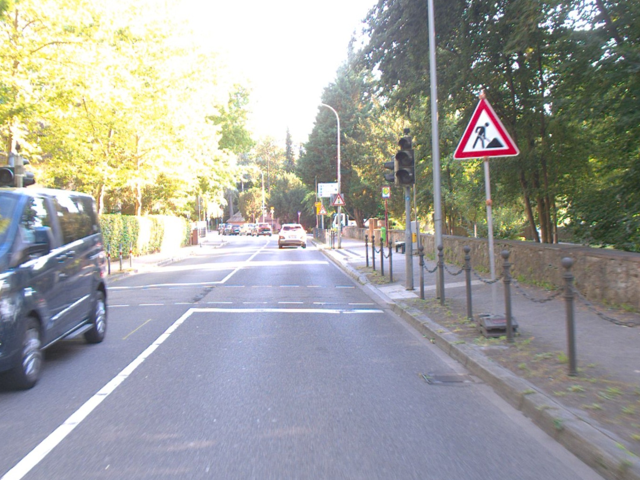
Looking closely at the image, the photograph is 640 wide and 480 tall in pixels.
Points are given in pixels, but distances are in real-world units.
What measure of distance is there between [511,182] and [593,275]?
12618 mm

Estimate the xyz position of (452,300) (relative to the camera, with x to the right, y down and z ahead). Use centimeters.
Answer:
(246, 107, 1419)

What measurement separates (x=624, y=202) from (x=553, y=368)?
10.1m

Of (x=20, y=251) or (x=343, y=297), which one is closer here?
(x=20, y=251)

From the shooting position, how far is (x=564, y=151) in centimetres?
2536

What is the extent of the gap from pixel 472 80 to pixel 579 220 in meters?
6.13

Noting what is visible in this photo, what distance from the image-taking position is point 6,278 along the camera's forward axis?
24.1 ft

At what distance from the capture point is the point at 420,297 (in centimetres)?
1593

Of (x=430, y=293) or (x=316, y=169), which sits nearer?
(x=430, y=293)

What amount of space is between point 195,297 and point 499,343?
28.8ft

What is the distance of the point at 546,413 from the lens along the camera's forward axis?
6.13 meters

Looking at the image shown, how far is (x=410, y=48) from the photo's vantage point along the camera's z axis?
16.7 metres

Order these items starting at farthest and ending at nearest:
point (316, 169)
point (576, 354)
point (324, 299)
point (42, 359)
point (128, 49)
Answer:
1. point (316, 169)
2. point (128, 49)
3. point (324, 299)
4. point (576, 354)
5. point (42, 359)

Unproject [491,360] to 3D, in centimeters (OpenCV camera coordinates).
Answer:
(186, 125, 832)

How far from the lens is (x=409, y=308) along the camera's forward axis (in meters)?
13.4

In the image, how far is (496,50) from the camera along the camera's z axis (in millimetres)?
20254

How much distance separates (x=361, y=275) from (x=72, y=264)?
14197mm

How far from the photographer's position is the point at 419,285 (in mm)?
18252

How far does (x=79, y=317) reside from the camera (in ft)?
29.7

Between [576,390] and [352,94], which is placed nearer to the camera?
[576,390]

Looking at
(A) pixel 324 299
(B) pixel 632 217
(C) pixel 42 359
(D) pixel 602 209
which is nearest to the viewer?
(C) pixel 42 359

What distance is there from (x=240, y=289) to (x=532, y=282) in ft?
22.4

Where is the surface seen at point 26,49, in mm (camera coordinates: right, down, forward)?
(-10586, -6551, 26893)
